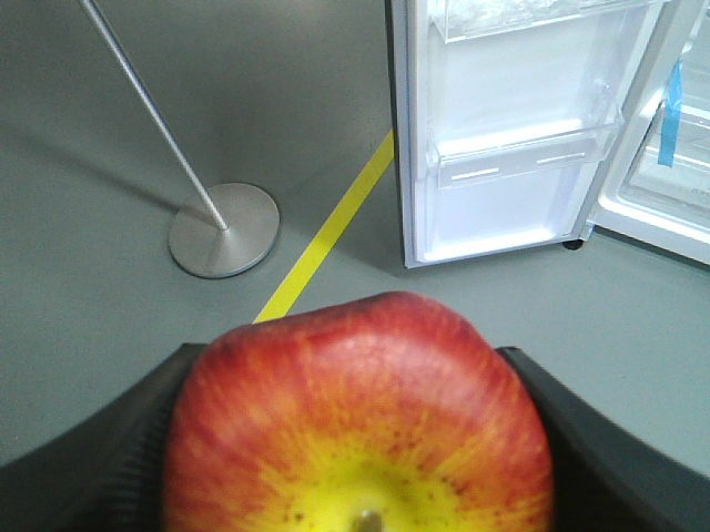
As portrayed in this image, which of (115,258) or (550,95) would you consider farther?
(115,258)

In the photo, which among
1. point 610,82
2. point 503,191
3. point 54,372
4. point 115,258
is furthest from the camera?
point 115,258

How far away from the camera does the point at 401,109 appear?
807mm

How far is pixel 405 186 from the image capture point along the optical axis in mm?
953

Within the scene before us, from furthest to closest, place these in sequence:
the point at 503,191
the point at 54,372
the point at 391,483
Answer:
the point at 54,372 > the point at 503,191 > the point at 391,483

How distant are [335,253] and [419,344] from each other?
4.013 feet

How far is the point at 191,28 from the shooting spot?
75.10 inches

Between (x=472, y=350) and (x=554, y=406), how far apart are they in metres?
0.016

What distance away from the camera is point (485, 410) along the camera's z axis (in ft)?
0.291

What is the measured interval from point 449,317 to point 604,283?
3.957ft

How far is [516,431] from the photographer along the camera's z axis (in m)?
0.089

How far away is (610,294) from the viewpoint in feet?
3.841

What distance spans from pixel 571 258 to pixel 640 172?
231 millimetres

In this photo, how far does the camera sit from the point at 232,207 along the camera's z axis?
1392 millimetres

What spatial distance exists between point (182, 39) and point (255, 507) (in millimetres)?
2025

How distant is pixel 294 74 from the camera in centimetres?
170.1

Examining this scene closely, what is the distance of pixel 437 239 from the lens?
1.114 meters

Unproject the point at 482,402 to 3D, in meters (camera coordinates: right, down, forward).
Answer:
(0.021, 0.025, 0.089)

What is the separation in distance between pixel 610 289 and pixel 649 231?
14.8 centimetres

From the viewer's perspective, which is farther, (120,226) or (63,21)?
(63,21)

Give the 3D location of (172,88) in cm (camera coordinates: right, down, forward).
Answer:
(-57.4, -50.3, 174.1)

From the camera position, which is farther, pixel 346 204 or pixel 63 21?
pixel 63 21

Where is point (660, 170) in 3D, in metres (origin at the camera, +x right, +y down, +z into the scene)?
(0.597, -0.150, 1.078)
